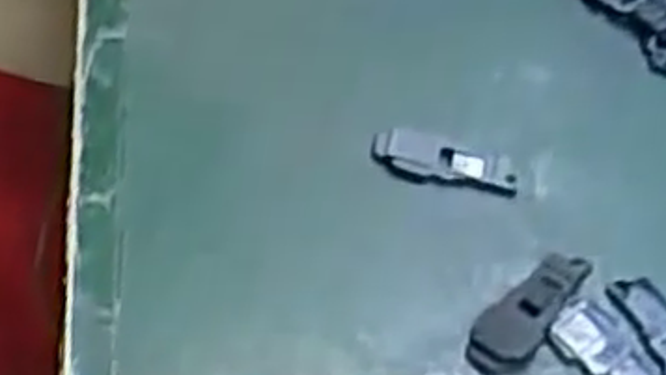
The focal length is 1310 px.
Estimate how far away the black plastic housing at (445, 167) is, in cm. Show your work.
Opposite edges: (370, 148), (517, 177)
Real span ≈ 4.3 cm
Span in the image = √((517 - 370)² + (177 - 148)²) = 150 px
Distance = focal length · real span / span in the image = 1310 · 4.3 / 150 = 37.6 cm
